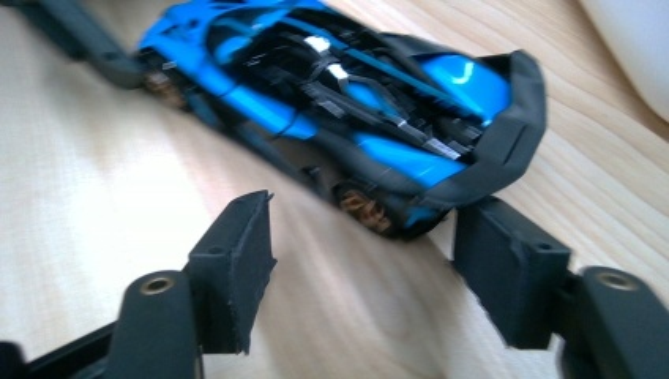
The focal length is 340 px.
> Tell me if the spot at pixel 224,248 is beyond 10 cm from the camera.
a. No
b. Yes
a
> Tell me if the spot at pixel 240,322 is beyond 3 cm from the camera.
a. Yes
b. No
a
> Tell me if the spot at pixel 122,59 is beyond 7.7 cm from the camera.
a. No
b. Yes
b
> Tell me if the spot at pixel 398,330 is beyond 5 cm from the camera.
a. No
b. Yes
b
